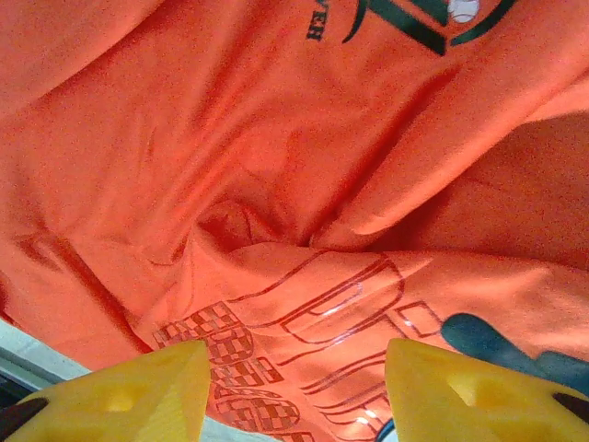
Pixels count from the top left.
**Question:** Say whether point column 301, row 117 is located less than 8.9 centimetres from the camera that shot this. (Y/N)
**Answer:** N

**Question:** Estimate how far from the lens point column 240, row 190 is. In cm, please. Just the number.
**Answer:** 16.9

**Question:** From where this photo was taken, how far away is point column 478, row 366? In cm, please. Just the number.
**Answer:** 7.2

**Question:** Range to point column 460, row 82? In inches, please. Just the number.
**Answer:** 4.4

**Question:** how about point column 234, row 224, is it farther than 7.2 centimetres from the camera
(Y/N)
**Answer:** Y

